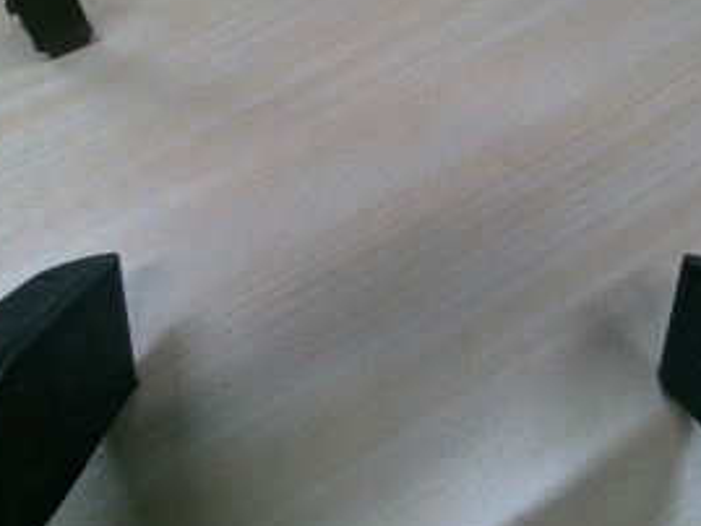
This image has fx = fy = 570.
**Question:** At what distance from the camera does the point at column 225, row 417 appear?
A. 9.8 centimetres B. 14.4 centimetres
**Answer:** A. 9.8 centimetres

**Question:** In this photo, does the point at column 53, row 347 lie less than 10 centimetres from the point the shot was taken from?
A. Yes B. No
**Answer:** A. Yes

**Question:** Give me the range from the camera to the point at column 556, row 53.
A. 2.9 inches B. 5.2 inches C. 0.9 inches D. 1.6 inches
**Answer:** B. 5.2 inches

